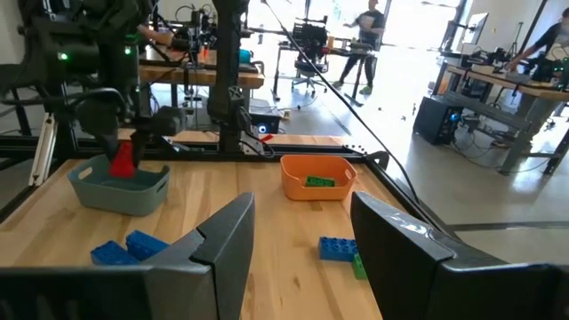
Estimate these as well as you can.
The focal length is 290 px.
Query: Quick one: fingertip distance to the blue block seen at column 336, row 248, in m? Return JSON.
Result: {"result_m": 0.379}
